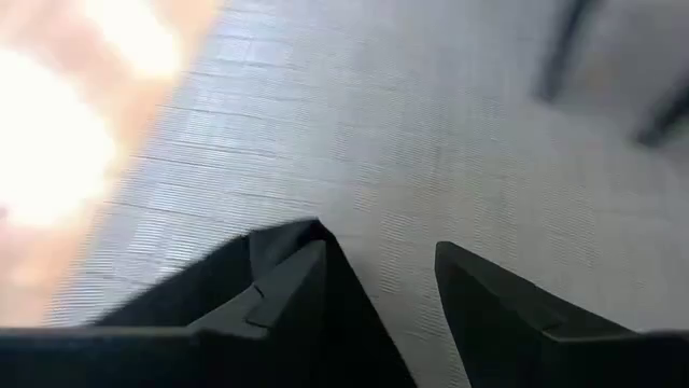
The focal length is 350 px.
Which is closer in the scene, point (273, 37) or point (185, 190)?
point (185, 190)

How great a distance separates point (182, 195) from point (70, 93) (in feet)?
0.340

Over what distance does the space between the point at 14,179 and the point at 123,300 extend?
0.300 feet

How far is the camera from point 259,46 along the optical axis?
19.4 cm

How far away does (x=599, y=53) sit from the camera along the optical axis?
17.4cm

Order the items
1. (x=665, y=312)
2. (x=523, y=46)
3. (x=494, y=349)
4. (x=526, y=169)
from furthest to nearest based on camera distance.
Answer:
1. (x=523, y=46)
2. (x=526, y=169)
3. (x=665, y=312)
4. (x=494, y=349)

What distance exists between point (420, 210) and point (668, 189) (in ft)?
0.324

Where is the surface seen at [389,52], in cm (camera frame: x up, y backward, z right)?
(7.7, -18.5, 2.2)

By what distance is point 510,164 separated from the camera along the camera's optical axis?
147 millimetres

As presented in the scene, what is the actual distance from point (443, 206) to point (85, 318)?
0.466 ft

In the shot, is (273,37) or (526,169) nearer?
(526,169)

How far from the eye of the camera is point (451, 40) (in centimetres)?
18.6

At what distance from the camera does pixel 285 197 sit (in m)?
0.146

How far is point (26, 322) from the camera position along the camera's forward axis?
12.9 cm

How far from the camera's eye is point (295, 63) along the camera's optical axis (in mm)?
186

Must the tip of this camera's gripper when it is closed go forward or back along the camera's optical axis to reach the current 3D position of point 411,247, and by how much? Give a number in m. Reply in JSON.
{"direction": "forward", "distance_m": 0.023}

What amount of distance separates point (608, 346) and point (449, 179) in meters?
0.105

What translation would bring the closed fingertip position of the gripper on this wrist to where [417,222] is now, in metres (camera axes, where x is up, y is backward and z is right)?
(0.009, -0.028, 0.017)

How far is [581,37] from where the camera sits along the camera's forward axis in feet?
0.592

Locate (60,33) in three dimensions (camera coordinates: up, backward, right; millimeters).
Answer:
(102, -215, -178)

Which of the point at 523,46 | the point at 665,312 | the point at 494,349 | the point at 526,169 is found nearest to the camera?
the point at 494,349

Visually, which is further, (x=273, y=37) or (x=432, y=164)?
(x=273, y=37)

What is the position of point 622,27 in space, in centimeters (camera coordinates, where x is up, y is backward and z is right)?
(8.9, -18.1, 14.5)

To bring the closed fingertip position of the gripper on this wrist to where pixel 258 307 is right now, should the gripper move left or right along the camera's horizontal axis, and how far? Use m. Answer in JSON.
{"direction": "left", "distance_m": 0.026}

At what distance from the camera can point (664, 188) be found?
0.137 m

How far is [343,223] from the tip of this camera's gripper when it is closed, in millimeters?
33

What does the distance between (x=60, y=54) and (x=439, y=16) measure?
8.78 inches
